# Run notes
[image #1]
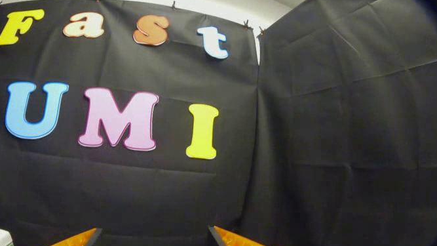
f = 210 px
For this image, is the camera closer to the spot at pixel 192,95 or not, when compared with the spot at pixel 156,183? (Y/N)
N
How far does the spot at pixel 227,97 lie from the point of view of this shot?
1.194 metres
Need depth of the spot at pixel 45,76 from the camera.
0.766 metres
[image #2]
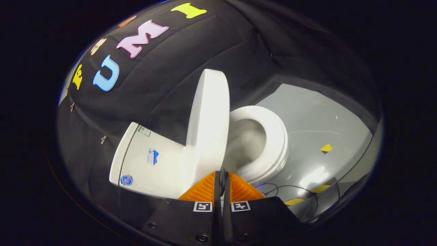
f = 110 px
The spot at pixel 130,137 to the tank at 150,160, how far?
0.141 metres
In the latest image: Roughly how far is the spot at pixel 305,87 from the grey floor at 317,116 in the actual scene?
0.323 metres
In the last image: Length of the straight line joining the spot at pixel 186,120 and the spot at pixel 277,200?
0.954 metres
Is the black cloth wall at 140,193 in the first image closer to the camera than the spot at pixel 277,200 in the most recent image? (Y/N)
N
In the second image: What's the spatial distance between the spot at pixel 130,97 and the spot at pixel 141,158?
0.641 metres
